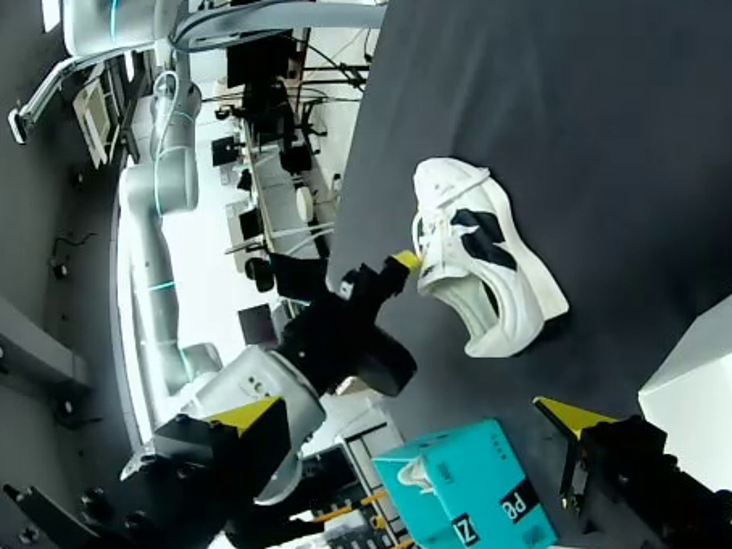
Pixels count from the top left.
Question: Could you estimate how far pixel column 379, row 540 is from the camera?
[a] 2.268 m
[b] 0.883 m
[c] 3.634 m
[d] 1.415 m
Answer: [a] 2.268 m

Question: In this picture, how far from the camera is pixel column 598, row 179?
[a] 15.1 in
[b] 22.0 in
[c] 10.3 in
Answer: [c] 10.3 in

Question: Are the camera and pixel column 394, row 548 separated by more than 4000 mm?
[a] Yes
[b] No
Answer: [b] No

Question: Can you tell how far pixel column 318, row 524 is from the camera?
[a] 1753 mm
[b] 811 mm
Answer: [a] 1753 mm

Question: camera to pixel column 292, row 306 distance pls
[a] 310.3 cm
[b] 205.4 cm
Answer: [a] 310.3 cm

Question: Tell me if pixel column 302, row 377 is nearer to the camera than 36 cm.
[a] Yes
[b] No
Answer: [a] Yes

